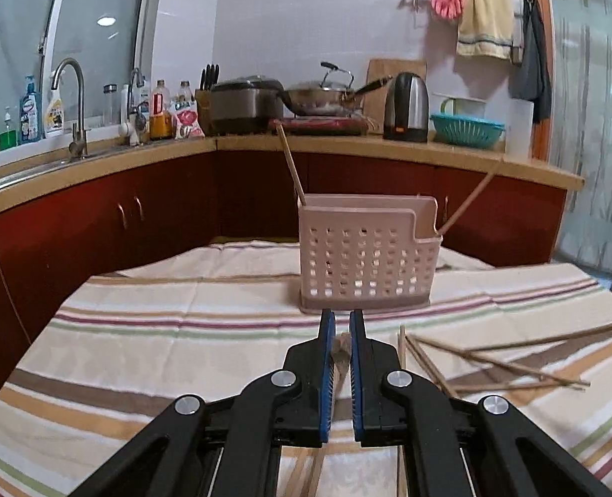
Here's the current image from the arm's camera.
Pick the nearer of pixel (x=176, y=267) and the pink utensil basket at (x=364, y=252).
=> Looks like the pink utensil basket at (x=364, y=252).
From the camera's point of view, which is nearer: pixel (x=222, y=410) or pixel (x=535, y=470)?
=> Going with pixel (x=535, y=470).
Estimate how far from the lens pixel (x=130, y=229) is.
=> Pixel (x=130, y=229) sits about 74.0 cm away.
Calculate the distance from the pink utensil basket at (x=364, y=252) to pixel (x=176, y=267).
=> Approximately 37.4 cm.
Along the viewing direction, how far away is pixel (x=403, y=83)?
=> 78.8 cm, roughly.
